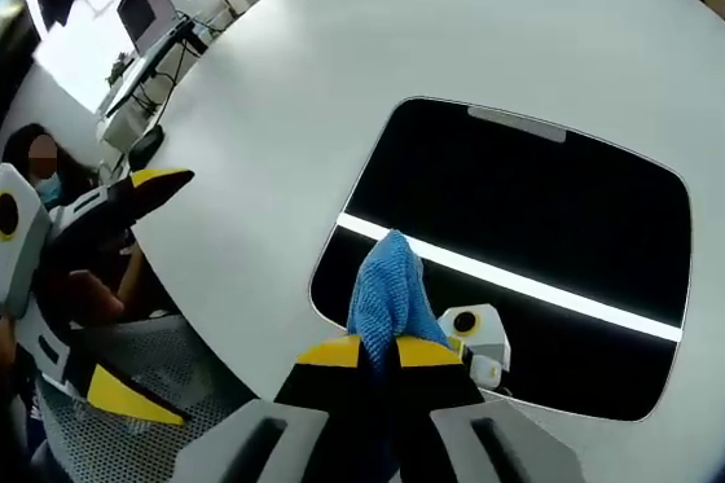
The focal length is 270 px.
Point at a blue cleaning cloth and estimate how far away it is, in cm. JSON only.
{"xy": [390, 302], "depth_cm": 10.5}
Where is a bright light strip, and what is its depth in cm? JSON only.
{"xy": [468, 266], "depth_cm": 13.1}
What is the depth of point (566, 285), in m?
0.106
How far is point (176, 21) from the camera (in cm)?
45.1
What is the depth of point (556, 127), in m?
0.140
